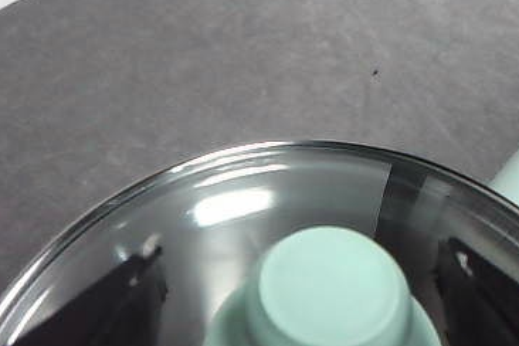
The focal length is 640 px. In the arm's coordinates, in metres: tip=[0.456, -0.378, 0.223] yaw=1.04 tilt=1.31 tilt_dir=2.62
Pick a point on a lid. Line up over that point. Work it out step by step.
Lid: pixel (264, 234)
Where the gripper would land: (306, 262)
Error right in the image ≈ -0.015 m
Error up in the image ≈ 0.057 m
Image right, in the arm's axes = (cos(yaw), sin(yaw)) = (cos(1.04), sin(1.04)) = (0.506, 0.862)
Image up, in the arm's axes = (-sin(yaw), cos(yaw)) = (-0.862, 0.506)
Move = error right × image right + error up × image up = -0.015 × (0.506, 0.862) + 0.057 × (-0.862, 0.506) = (-0.057, 0.016) m
Goal = tip + move = (0.456, -0.378) + (-0.057, 0.016) = (0.399, -0.362) m
Length of the move = √((-0.057)² + 0.016²) = 0.059 m
Lined up already (within 0.02 m)? 0.059 ≥ 0.02, so no
